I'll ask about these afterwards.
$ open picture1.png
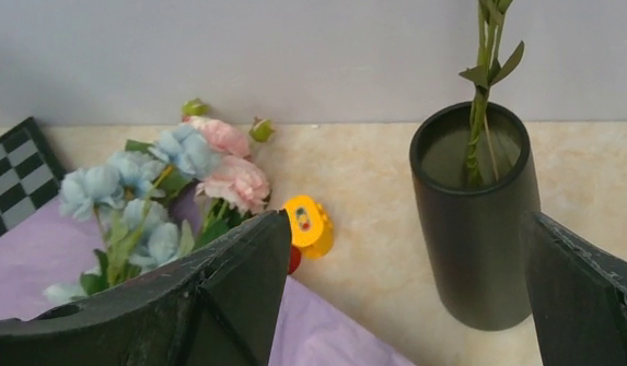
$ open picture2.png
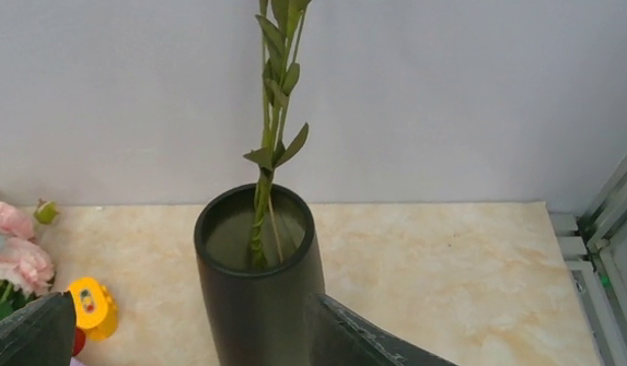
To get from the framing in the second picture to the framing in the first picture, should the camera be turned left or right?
Left

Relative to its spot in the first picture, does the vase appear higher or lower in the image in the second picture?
Lower

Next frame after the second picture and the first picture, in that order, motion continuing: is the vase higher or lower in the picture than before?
Higher

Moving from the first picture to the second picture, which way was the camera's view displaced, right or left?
Right

